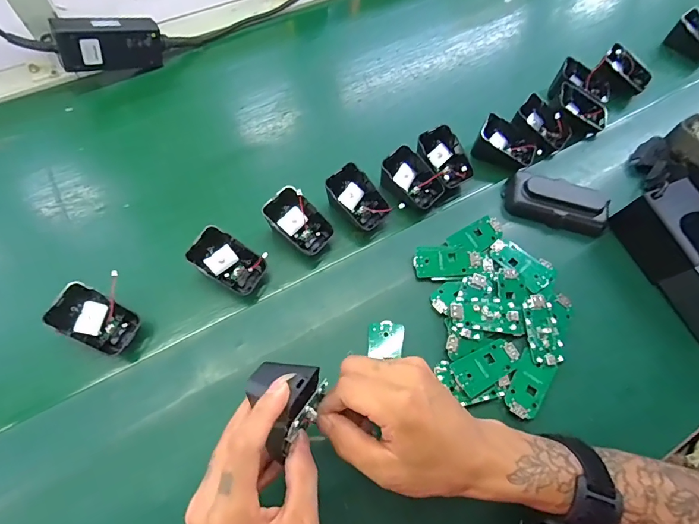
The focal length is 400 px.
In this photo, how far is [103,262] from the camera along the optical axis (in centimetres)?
47.4

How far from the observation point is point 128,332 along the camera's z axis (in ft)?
1.213

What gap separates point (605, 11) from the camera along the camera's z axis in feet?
2.051

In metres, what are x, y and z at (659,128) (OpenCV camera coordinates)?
(0.397, -0.172, 0.516)

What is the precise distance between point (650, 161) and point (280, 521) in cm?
52.1

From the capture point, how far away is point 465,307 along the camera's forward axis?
1.239ft

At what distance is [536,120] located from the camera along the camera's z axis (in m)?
0.486

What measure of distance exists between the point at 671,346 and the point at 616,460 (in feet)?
0.521

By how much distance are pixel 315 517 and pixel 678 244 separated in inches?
15.63

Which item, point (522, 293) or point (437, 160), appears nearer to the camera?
point (522, 293)

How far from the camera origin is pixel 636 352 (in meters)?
0.384

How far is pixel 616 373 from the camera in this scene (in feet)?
1.233

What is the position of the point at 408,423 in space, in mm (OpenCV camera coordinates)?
(36, 99, 247)

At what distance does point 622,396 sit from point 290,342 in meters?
0.308

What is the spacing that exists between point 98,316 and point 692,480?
1.616 ft

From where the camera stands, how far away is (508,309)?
1.252 feet

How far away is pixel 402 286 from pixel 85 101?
476 mm

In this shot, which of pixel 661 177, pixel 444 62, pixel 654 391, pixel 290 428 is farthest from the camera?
pixel 444 62

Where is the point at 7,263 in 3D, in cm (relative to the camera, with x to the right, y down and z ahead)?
(-35.6, 0.2, 41.9)

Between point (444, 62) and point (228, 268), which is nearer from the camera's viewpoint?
point (228, 268)

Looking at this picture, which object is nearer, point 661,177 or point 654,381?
point 654,381

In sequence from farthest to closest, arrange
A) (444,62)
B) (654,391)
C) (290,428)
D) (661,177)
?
(444,62) > (661,177) > (654,391) > (290,428)

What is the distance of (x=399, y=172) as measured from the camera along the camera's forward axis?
1.463 feet
